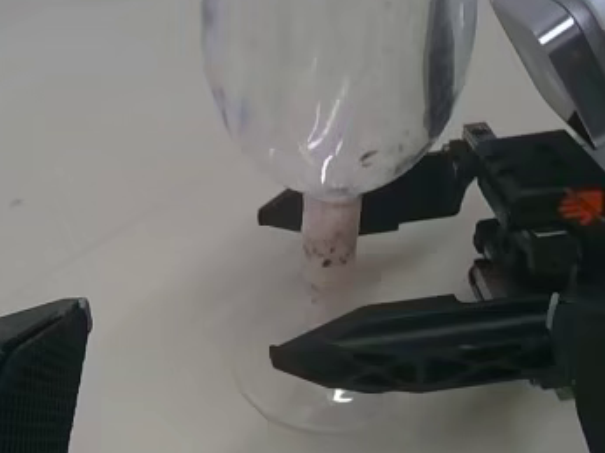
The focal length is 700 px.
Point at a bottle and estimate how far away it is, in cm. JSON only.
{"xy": [348, 88], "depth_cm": 15.4}
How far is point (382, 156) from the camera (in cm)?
16.3
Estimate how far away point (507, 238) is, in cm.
20.0
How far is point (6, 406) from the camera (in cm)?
7.1
